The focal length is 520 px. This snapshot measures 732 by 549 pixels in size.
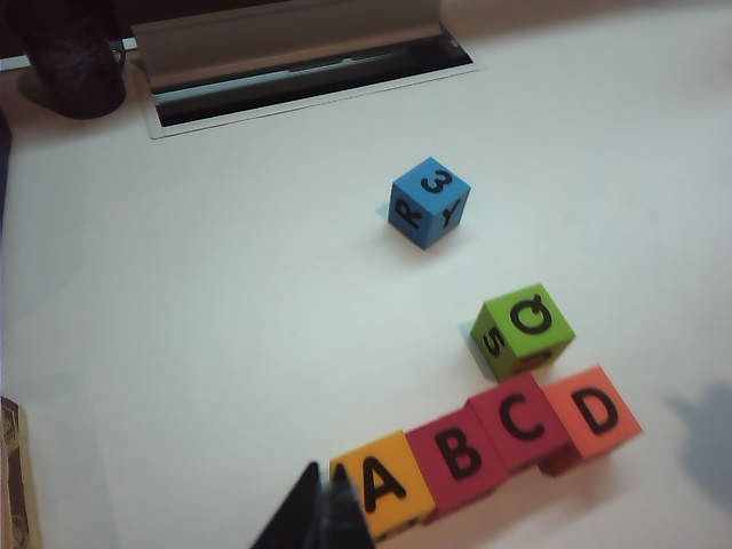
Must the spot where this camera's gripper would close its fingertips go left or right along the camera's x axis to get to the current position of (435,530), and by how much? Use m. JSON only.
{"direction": "right", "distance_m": 0.049}

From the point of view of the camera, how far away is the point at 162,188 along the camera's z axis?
50.0 centimetres

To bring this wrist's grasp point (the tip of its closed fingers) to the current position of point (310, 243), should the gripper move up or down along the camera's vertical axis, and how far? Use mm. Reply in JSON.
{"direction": "up", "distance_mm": 68}

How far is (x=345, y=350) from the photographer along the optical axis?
1.378 ft

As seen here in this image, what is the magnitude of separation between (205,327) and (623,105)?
533mm

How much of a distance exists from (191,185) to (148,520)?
29.8cm

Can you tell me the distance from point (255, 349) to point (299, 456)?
93 mm

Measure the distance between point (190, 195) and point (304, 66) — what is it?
0.750 feet

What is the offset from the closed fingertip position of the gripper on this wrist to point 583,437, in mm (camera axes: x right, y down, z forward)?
(146, 68, 247)

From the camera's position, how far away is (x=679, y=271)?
0.489m

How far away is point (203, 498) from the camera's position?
35.2 centimetres

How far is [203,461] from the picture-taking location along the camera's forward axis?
1.197 ft

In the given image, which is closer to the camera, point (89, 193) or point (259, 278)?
point (259, 278)

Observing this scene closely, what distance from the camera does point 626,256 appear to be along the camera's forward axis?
0.494 metres

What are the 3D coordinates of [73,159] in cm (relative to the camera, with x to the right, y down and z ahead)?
(-29.6, -11.4, 51.1)

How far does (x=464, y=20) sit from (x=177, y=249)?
1.611 feet

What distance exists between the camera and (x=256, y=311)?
1.423 ft

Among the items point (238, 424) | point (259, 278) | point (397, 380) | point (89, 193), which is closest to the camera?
point (238, 424)

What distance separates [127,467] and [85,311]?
13.7 cm

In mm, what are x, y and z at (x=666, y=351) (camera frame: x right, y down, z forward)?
(245, 64, 440)

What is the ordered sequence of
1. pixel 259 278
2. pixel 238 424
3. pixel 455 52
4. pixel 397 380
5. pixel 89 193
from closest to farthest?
1. pixel 238 424
2. pixel 397 380
3. pixel 259 278
4. pixel 89 193
5. pixel 455 52

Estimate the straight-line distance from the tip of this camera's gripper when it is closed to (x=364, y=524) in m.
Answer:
0.017

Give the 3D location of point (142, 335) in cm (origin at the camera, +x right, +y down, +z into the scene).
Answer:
(-18.6, 4.7, 41.4)

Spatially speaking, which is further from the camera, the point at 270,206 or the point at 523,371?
the point at 270,206

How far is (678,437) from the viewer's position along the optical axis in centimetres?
39.9

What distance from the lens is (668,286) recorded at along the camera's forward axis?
0.479 meters

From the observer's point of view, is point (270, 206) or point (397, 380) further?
point (270, 206)
